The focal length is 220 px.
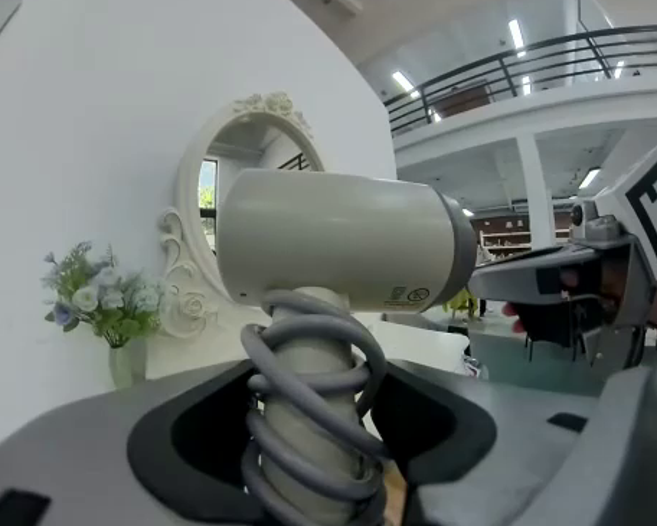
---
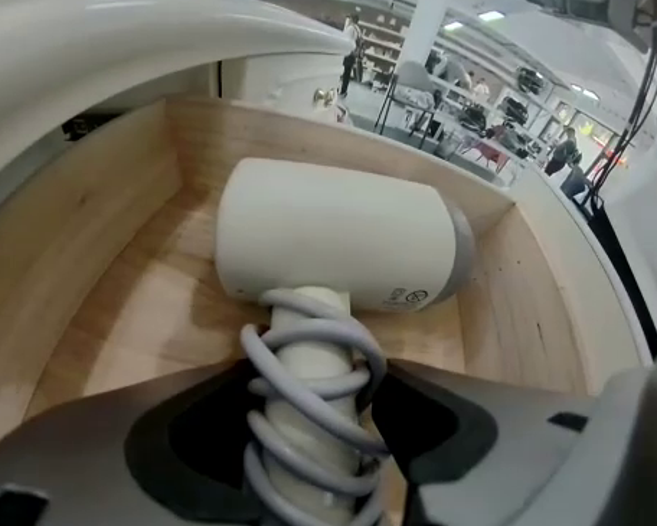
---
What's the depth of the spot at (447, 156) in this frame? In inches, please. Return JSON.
{"value_in": 88.9}

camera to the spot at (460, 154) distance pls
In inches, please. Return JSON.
{"value_in": 89.9}

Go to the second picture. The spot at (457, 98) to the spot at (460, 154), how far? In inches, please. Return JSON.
{"value_in": 26.2}

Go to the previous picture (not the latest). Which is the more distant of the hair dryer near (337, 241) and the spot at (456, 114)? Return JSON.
{"value": "spot at (456, 114)"}

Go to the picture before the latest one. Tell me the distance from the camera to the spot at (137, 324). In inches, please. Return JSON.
{"value_in": 12.6}

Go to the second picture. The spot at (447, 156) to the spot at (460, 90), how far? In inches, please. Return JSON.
{"value_in": 32.1}

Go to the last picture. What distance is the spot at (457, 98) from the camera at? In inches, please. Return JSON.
{"value_in": 76.4}

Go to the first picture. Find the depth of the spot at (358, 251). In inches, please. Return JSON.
{"value_in": 3.2}

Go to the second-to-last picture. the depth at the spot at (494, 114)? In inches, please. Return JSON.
{"value_in": 75.5}

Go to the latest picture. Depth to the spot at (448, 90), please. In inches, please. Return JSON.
{"value_in": 74.9}

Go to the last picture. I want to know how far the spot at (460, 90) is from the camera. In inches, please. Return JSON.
{"value_in": 74.8}

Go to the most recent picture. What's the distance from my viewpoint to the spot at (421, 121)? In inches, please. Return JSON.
{"value_in": 79.8}

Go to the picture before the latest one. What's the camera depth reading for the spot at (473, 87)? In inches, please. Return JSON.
{"value_in": 87.8}

